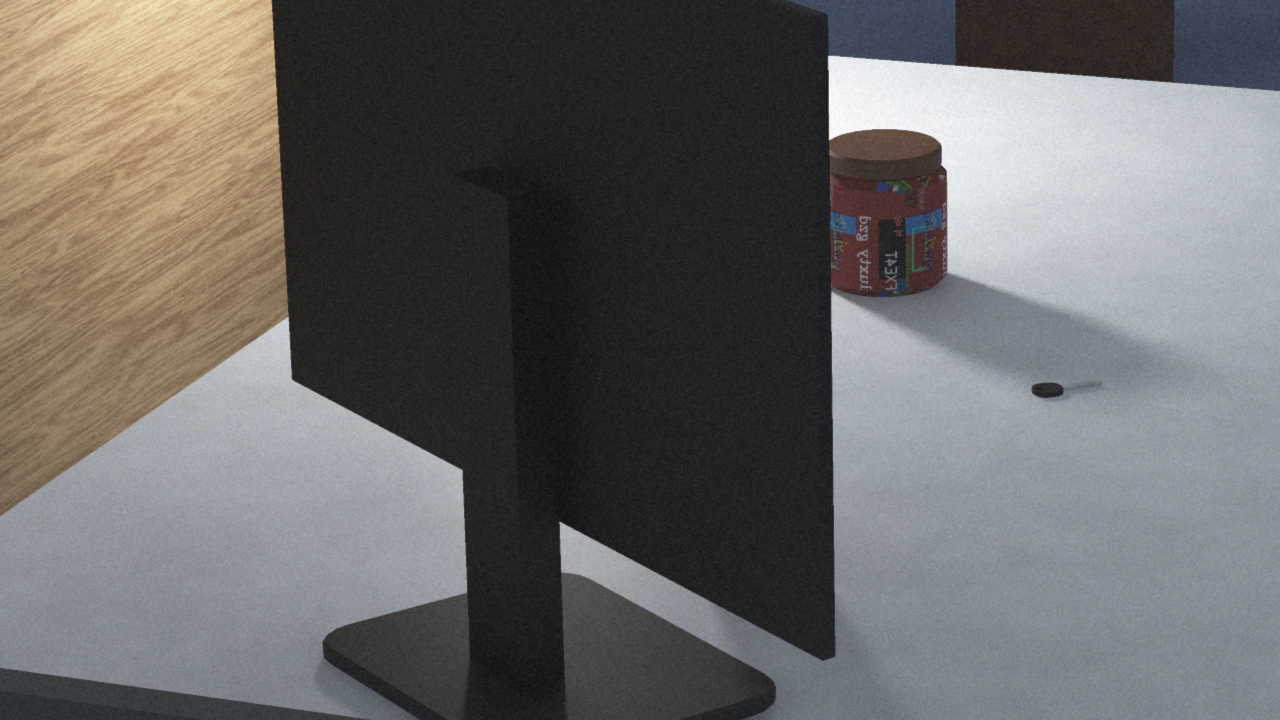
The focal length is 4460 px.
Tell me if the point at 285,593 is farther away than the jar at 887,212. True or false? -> false
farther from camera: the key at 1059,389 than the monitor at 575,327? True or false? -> true
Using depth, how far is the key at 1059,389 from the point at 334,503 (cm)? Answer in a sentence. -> The direct distance between the key at 1059,389 and the point at 334,503 works out to 47 cm.
